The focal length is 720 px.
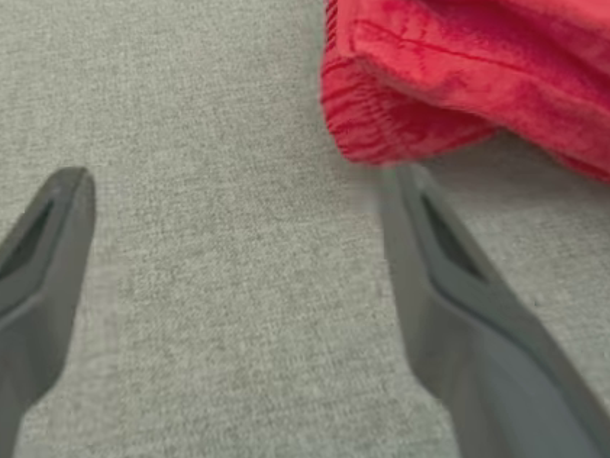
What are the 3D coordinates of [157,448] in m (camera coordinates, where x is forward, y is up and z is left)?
(0.154, -0.046, 0.032)

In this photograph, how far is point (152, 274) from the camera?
7.07 inches

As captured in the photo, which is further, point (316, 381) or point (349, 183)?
point (349, 183)

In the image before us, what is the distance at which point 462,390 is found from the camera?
0.083 m

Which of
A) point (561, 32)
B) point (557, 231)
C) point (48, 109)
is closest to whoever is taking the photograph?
point (561, 32)

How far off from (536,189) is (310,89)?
0.240 feet

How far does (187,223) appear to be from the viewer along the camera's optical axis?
190 millimetres

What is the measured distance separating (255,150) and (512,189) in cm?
7.1

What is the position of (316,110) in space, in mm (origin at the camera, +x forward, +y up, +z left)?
(221, 36, -3)

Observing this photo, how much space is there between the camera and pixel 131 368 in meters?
0.164

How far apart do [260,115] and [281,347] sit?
8.0cm

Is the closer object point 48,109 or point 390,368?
point 390,368

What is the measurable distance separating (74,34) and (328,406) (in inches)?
6.46

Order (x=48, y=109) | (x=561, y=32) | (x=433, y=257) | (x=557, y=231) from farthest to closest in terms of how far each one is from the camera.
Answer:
(x=48, y=109) → (x=557, y=231) → (x=561, y=32) → (x=433, y=257)

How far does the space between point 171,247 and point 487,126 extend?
0.086 metres

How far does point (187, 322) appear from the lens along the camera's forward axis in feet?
0.563

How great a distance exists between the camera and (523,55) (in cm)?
17.0

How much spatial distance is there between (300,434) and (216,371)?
0.023 metres

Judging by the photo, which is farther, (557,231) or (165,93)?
(165,93)

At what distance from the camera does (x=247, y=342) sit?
170 mm

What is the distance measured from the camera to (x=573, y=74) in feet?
0.561

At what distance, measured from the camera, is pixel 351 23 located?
0.565ft

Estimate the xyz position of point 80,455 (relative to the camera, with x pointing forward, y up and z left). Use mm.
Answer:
(151, -47, 47)
